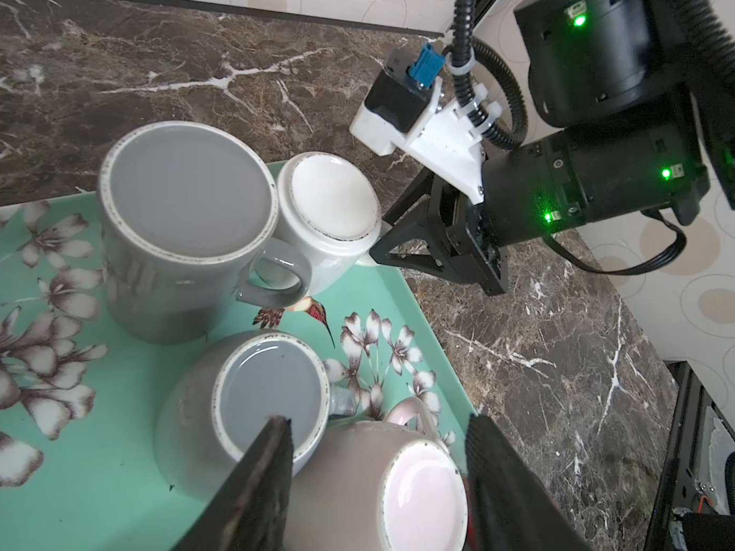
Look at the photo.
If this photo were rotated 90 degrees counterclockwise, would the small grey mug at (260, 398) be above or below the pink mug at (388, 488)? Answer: Below.
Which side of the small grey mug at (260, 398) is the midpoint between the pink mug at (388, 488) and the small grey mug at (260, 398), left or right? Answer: Right.
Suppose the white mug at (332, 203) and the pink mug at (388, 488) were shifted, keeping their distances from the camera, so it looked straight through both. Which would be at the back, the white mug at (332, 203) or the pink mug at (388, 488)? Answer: The white mug.
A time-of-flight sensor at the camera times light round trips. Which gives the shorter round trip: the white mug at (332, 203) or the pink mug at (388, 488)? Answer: The pink mug.
